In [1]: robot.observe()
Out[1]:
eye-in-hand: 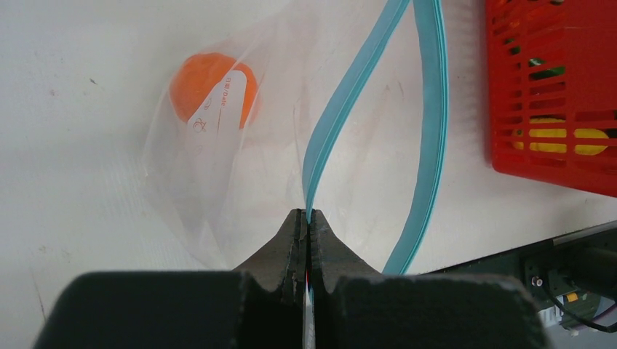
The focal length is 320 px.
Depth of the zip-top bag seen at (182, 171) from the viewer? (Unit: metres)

0.325

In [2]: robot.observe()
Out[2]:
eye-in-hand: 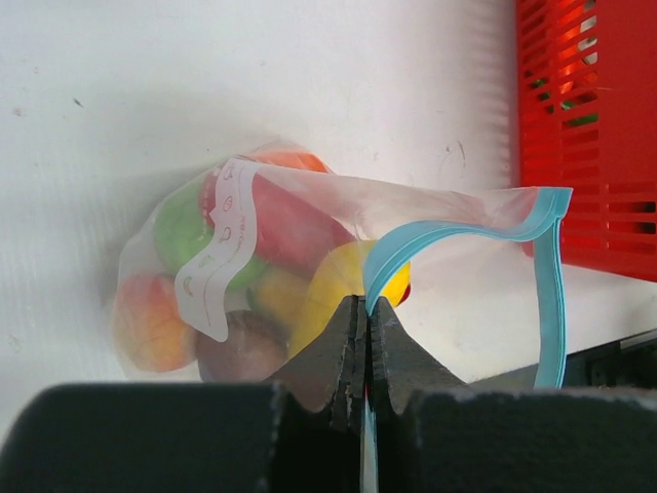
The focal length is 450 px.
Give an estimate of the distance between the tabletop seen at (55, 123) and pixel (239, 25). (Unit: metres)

0.160

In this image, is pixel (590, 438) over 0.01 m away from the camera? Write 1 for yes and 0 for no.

1

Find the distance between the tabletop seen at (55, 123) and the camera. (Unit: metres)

0.341

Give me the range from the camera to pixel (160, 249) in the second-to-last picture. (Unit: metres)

0.325

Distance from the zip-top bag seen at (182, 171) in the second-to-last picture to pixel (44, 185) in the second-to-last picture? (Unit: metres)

0.126

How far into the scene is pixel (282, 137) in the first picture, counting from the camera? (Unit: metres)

0.346

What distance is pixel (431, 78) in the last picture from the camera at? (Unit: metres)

0.411

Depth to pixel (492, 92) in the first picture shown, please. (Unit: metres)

0.383

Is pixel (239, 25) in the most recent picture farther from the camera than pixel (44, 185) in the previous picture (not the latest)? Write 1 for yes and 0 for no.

1

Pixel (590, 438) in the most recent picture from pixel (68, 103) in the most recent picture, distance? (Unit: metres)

0.396

